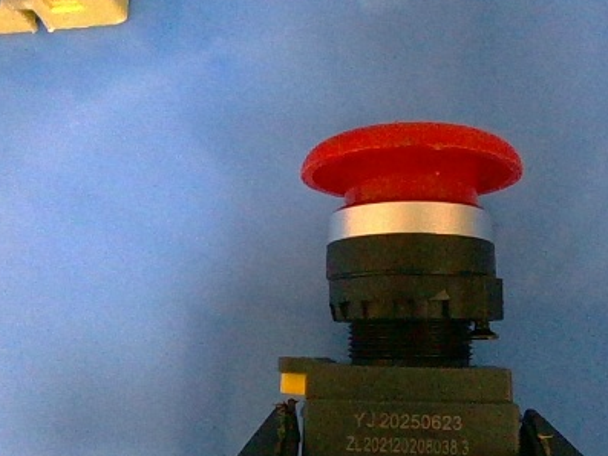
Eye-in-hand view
**Question:** Quick check: how far is the button at 414,363 from the blue tray at 84,286 in centimeters?
**Answer:** 8.3

**Question:** Does the button at 414,363 lie farther from the camera than point 552,352?
**Answer:** Nope.

**Question:** Along the viewing direction, how far away is the blue tray at 84,286 in centimeters?
**Answer:** 13.9

